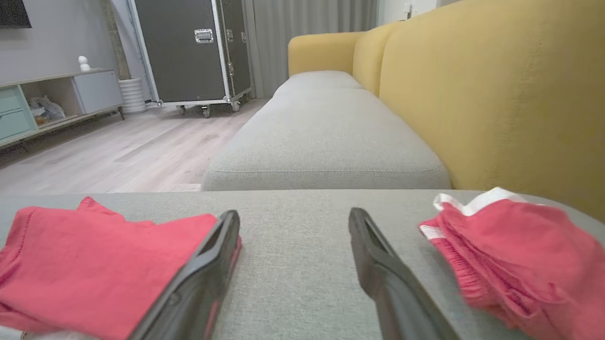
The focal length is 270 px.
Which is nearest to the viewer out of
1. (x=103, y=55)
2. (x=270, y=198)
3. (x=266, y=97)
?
(x=270, y=198)

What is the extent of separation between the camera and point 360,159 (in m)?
0.587

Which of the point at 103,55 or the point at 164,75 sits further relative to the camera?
the point at 103,55

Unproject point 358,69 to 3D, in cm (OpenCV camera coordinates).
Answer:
(41.9, -75.8, 215.4)

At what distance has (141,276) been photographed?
18.2cm

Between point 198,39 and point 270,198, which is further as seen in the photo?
point 198,39

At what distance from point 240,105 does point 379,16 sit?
1791 mm

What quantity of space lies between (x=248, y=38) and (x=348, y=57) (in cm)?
142.1

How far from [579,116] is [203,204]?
0.600 metres

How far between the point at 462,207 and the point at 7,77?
3.008 m

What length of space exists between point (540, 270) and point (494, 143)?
0.416 meters

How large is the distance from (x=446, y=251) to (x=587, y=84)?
431 millimetres

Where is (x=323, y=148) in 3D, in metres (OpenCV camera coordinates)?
(0.048, -0.048, 0.628)

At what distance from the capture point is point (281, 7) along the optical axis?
10.832ft

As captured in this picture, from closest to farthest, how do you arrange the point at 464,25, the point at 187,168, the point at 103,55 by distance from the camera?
the point at 464,25
the point at 187,168
the point at 103,55

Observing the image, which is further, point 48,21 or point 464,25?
point 48,21

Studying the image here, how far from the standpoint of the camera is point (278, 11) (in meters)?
3.319

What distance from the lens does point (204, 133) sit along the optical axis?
2137 millimetres

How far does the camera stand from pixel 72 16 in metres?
2.541

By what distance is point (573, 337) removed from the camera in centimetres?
14.0

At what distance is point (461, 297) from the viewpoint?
210 millimetres

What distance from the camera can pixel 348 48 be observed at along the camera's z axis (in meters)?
2.568

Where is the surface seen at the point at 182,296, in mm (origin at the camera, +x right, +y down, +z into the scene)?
(-32, 34, 68)
